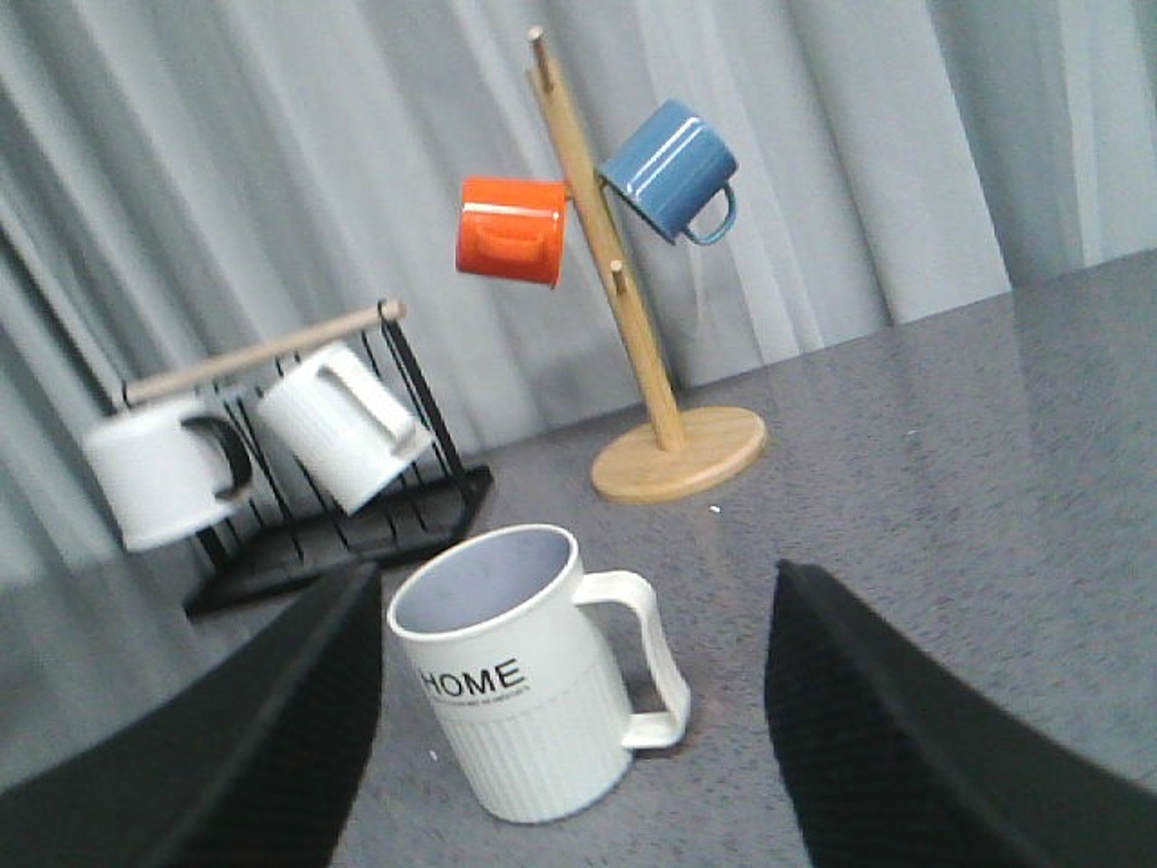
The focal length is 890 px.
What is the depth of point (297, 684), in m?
0.084
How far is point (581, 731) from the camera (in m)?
0.359
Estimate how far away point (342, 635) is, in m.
0.097
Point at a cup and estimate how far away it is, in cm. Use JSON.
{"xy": [519, 677], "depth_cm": 34.2}
